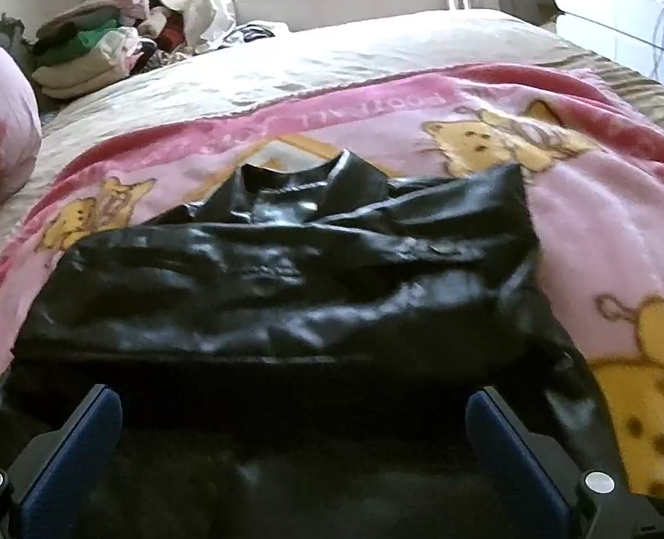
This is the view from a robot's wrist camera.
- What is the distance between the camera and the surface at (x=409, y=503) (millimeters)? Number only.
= 184
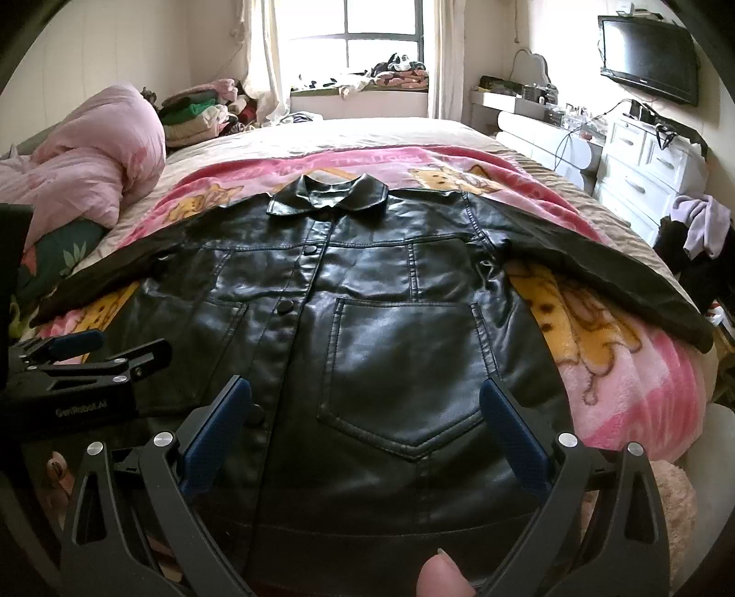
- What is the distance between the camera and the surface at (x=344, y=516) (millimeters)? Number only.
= 129
